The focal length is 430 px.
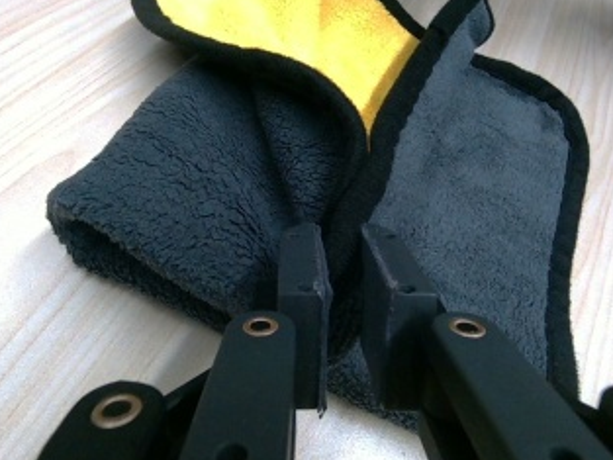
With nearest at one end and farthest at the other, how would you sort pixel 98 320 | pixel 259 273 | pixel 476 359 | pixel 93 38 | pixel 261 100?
pixel 476 359, pixel 259 273, pixel 98 320, pixel 261 100, pixel 93 38

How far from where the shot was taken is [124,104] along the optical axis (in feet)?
0.554

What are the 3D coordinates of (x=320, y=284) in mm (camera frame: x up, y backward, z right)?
(-10, -79, 2)

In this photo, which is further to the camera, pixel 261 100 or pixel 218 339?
pixel 261 100

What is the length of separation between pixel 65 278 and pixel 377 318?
0.100 m

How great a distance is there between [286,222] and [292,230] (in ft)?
0.070

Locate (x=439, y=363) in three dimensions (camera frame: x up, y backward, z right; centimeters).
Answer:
(-2.0, -6.5, 2.0)

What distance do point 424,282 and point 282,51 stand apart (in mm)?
139

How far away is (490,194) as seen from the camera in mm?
188

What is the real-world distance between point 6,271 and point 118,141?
0.054m

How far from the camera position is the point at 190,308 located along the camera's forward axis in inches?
4.91

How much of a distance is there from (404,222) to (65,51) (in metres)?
0.156

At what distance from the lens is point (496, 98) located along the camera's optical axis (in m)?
0.218

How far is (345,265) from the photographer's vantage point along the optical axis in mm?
104

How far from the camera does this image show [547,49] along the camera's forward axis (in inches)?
10.23

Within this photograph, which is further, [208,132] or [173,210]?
[208,132]

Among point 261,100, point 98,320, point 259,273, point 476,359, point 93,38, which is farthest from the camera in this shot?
point 93,38

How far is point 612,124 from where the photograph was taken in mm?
236

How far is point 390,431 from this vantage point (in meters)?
0.128

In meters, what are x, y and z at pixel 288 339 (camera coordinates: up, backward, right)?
(-0.017, -0.066, -0.003)

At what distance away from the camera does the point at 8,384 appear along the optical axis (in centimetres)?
11.3

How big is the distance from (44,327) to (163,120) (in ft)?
0.234
